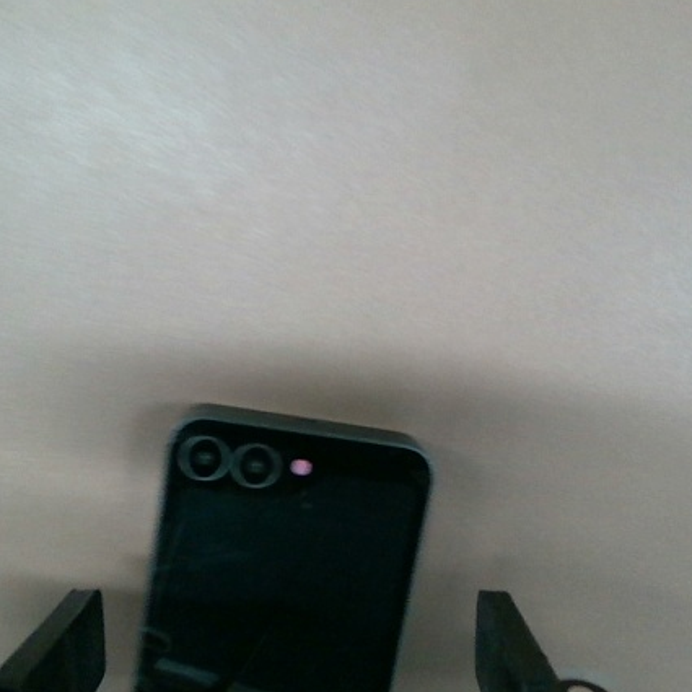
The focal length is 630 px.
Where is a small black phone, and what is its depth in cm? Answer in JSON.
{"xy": [287, 539], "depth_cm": 15.7}
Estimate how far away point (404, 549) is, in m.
0.161
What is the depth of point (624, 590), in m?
0.196
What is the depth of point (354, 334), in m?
0.175
